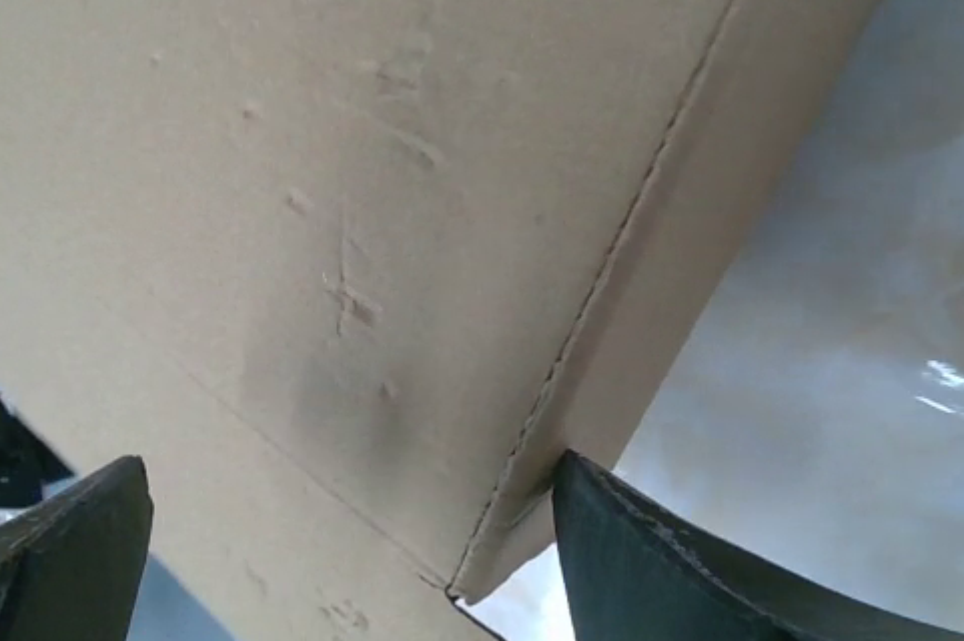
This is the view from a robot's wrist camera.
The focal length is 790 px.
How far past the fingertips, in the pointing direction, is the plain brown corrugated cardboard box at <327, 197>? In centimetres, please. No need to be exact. 4
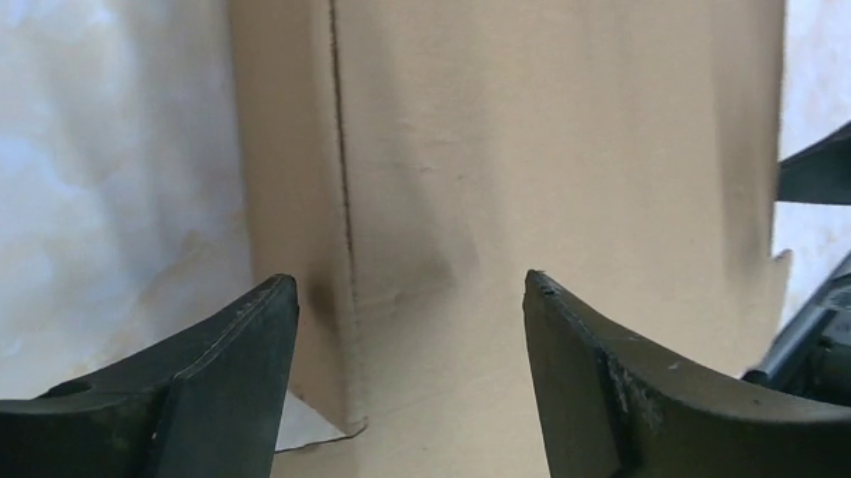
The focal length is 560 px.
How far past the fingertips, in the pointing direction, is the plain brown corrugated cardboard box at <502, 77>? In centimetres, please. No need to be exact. 6
